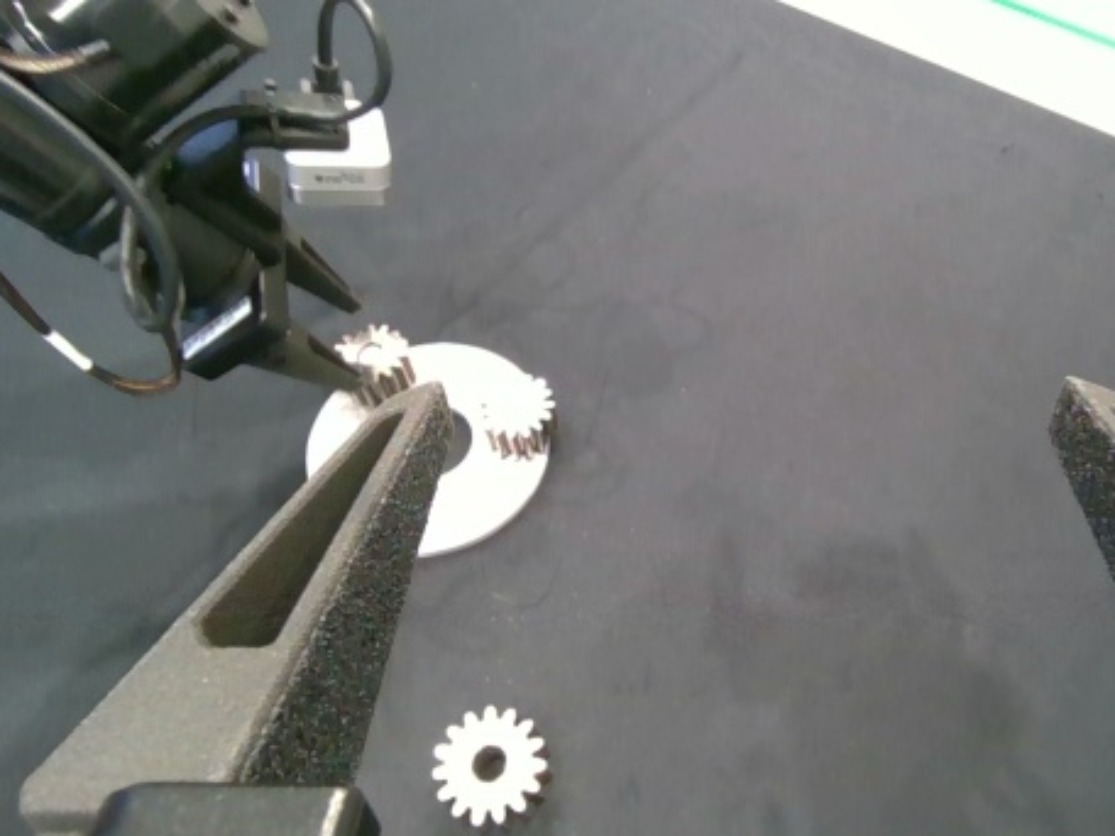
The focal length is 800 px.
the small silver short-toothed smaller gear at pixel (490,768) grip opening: 5.0 centimeters.
